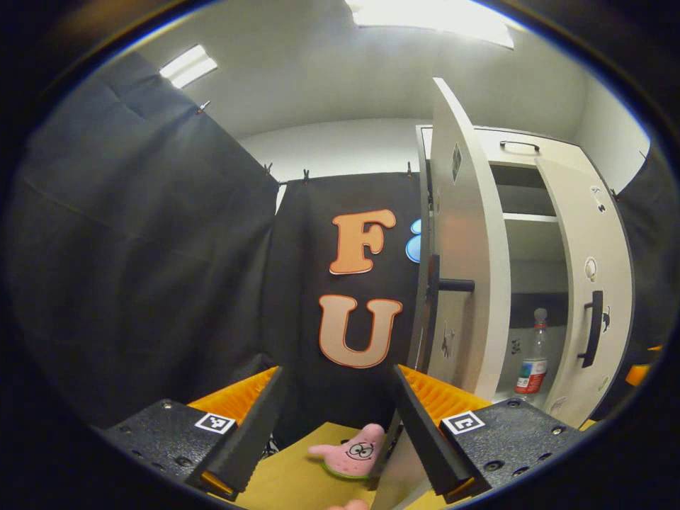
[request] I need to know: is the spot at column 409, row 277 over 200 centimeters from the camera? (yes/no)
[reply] No.
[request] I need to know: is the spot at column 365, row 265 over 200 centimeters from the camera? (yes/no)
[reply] No.
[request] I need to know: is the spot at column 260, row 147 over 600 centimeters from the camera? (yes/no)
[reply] No.
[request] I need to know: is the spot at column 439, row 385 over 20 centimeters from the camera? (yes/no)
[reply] No.
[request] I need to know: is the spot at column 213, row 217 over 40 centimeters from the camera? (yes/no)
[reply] Yes.
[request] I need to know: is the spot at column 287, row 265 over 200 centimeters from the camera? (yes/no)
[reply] No.
